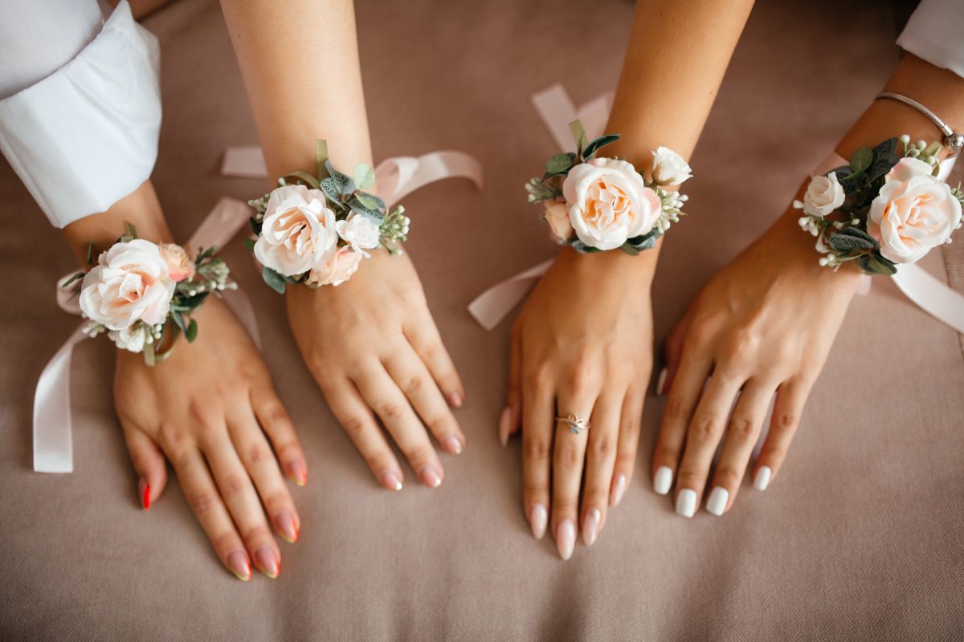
Q: Does the peach rose at x=609, y=202 surpass 0.9 inches in width?
A: Yes.
Q: Estimate the artificial flower arrangement at x=145, y=293's real width, not how big it looks in the image. I need it in inches.
A: 3.3 inches.
